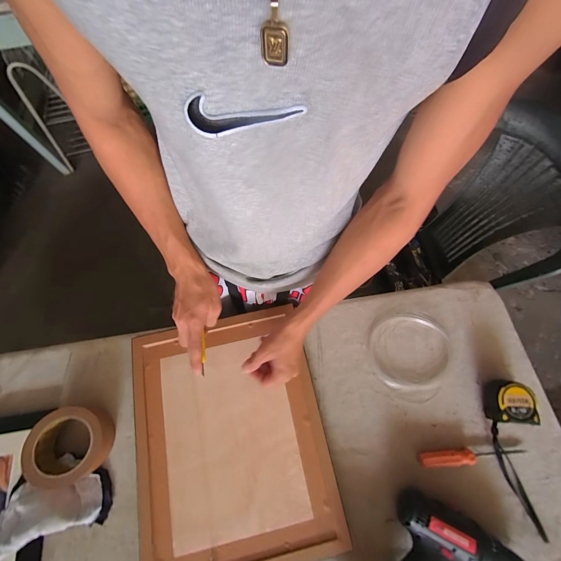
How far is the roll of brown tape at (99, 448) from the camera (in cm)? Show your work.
Edge pixels: (22, 447), (112, 447)
Actual size across the line of sight ≈ 14.6 cm
Size in pixels = 112 − 22 = 90 px
Focal length ≈ 270 px
Depth = focal length × actual size ÷ size in pixels = 270 × 14.6 ÷ 90 = 43.8 cm
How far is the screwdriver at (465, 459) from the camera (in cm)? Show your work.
Edge pixels: (417, 459), (526, 452)
Actual size across the line of sight ≈ 17.6 cm
Size in pixels = √((526 − 417)² + (459 − 452)²) = 109 px
Depth = focal length × actual size ÷ size in pixels = 270 × 17.6 ÷ 109 = 43.6 cm
